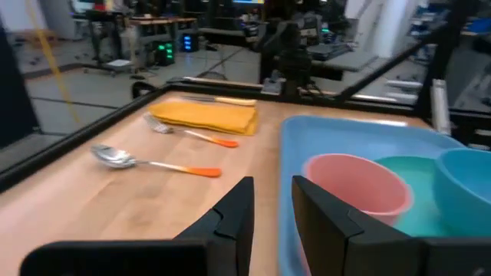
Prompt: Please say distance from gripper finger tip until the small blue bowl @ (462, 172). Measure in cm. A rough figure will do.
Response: 35 cm

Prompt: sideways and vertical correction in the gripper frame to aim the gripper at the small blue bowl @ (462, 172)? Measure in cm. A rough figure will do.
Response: 27 cm to the right, then 10 cm down

